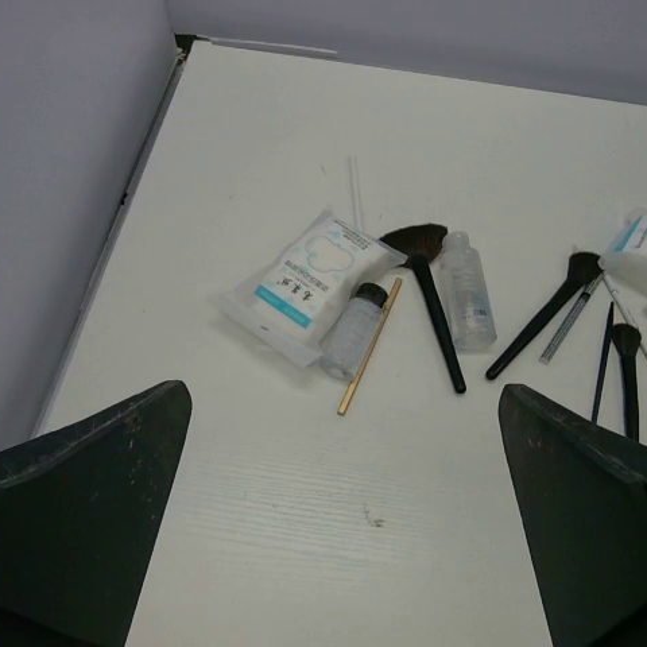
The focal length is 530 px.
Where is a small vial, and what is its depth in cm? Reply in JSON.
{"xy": [464, 283], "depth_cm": 49.0}
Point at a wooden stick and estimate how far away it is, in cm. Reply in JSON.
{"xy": [398, 283], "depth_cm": 52.2}
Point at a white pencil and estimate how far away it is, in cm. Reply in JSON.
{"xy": [607, 282], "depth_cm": 54.4}
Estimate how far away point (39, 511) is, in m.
0.081
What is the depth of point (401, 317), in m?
0.508
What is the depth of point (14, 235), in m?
0.419
